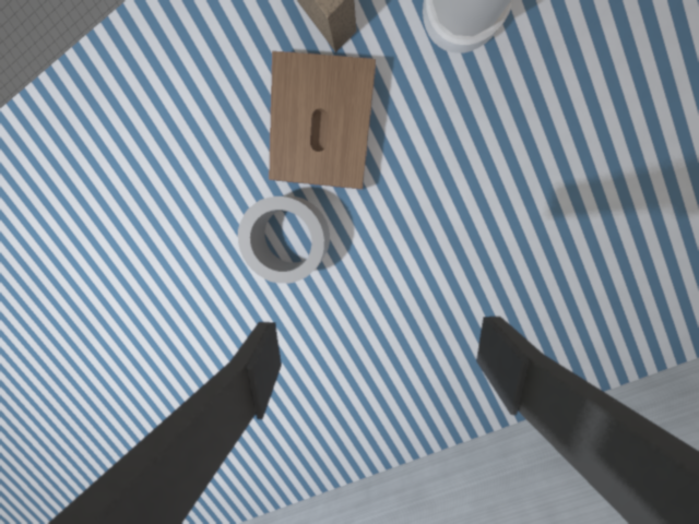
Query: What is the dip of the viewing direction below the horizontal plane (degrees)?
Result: 76
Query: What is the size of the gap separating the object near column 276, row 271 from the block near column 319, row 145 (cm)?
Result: 2
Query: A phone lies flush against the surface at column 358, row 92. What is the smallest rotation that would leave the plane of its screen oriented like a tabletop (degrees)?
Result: 0
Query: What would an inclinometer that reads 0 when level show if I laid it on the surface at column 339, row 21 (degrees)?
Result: 90
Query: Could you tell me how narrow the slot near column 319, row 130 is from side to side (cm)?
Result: 2
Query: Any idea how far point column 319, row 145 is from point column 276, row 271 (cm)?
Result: 16
